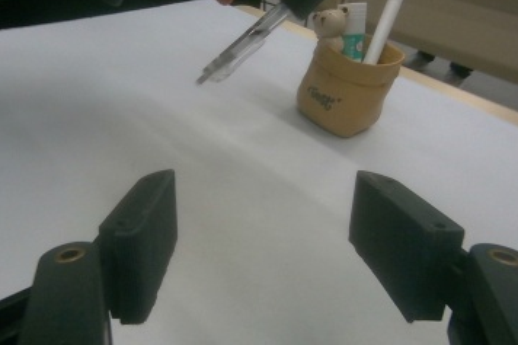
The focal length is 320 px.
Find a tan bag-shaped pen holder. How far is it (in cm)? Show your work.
Position in the image: (344, 89)
Edge pixels: (310, 67), (383, 97)
Apparent span = √((383 - 310)² + (97 - 67)²) = 79 px
Actual span ≈ 7.2 cm
Depth = focal length × actual span / apparent span = 320 × 7.2 / 79 = 29.2 cm
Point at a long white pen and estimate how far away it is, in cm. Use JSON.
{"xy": [384, 32], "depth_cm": 28.3}
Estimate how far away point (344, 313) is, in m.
0.183
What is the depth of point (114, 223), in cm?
7.0
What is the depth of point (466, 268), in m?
0.066
